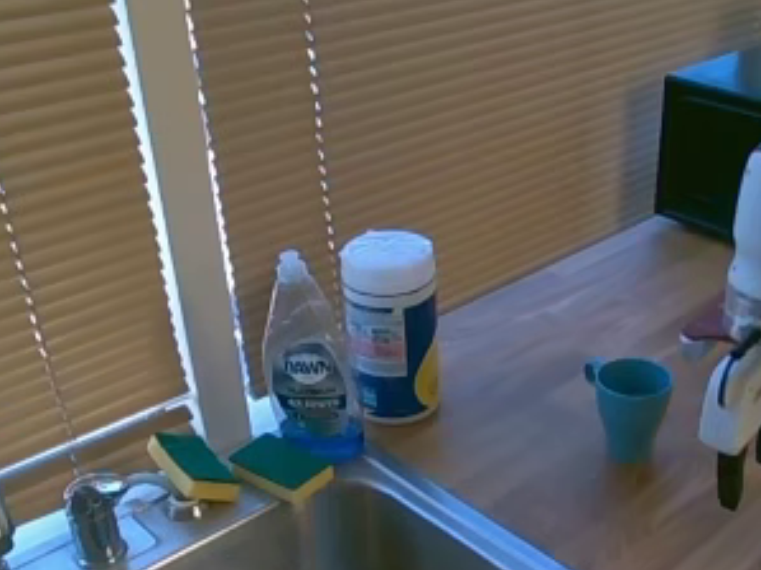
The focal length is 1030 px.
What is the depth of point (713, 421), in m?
0.871
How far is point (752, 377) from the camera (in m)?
0.855
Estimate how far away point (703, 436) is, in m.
0.884
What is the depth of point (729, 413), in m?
0.860
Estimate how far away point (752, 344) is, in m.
0.866
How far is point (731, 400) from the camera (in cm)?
85.6
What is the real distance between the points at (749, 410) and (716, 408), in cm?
3.3
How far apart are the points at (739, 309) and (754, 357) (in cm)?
4.3
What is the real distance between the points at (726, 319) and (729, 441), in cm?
10.9
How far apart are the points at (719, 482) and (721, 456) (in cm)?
3.5
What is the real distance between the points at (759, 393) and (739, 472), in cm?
8.6
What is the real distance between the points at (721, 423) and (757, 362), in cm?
5.9
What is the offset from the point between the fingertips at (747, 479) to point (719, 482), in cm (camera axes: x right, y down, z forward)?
-3.8, -0.3, -4.4
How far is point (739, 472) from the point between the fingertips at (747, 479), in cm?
7.4
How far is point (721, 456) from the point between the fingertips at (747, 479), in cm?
8.3
